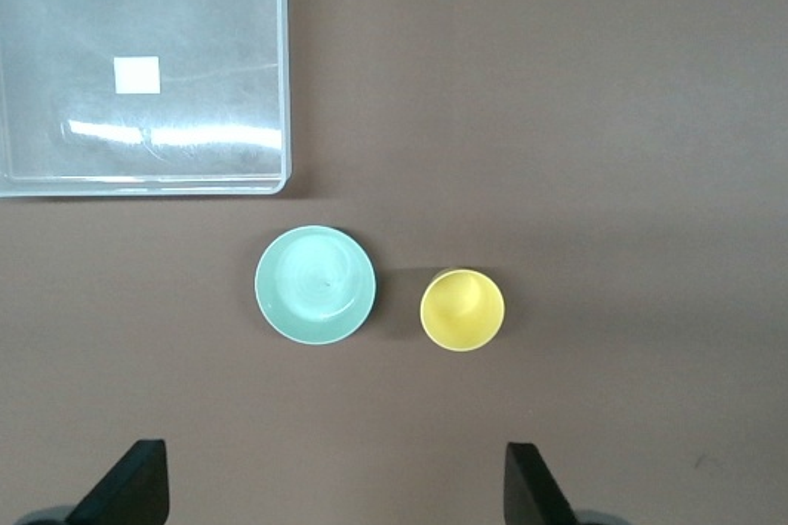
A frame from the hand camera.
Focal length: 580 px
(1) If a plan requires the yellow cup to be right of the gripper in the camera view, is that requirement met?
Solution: yes
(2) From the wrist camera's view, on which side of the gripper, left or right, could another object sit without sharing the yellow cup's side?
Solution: left
